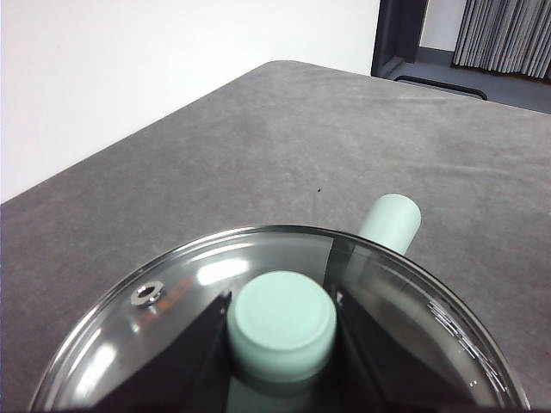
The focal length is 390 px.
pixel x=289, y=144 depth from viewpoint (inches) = 21.4
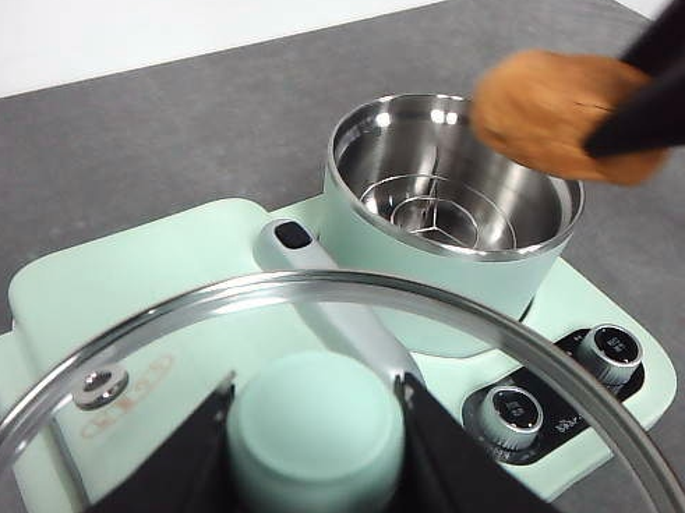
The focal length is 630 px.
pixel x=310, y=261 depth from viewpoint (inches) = 13.5
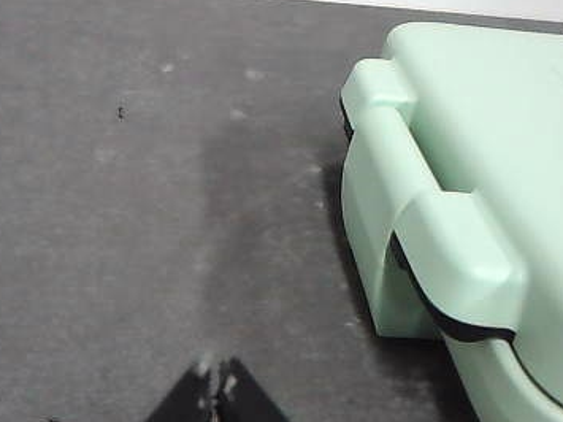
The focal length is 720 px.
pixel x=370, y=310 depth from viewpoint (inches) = 12.7
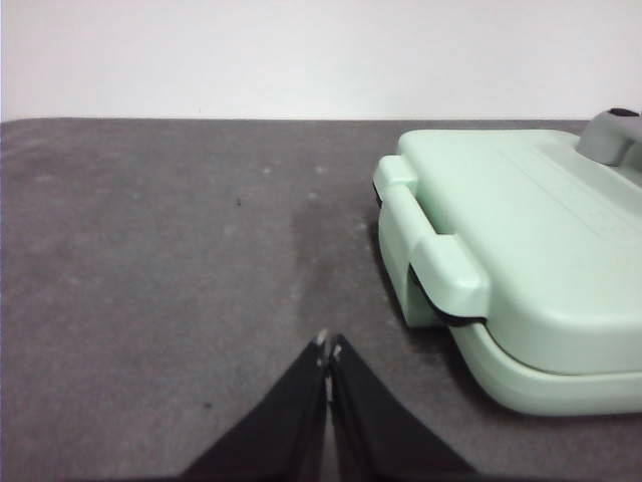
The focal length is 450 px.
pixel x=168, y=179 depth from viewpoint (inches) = 19.5
